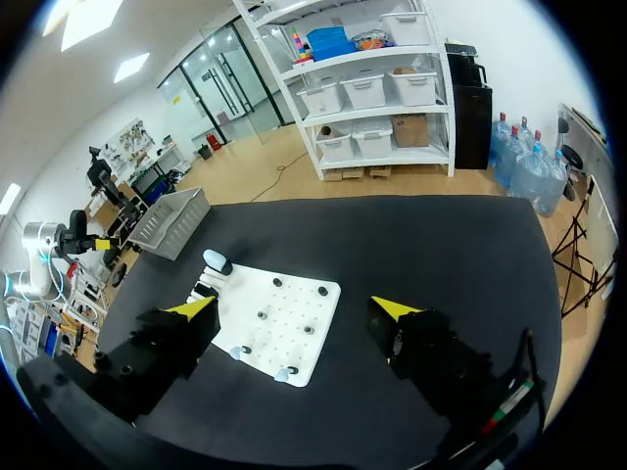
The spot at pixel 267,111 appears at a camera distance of 3254 mm.
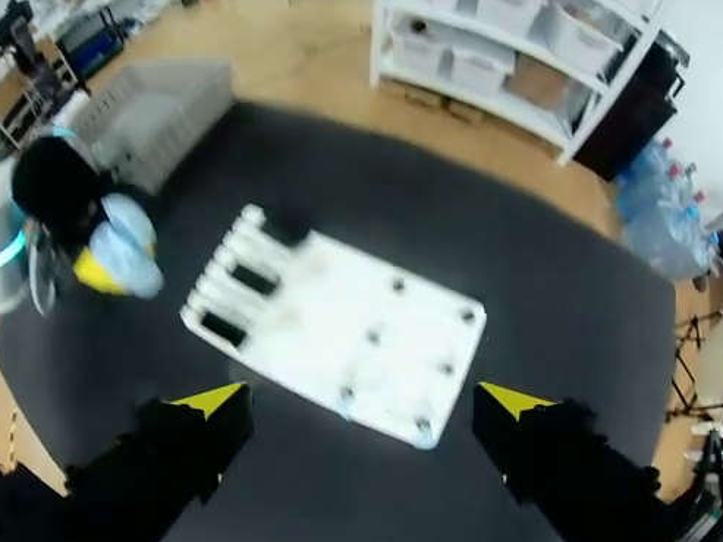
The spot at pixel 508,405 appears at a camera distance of 86 mm.
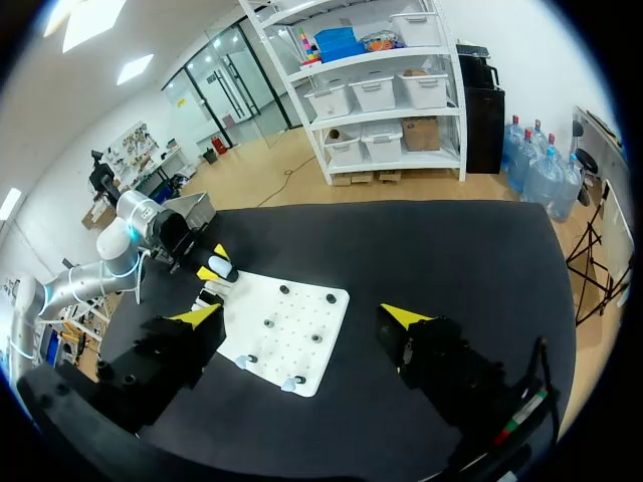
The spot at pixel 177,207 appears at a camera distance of 707 mm.
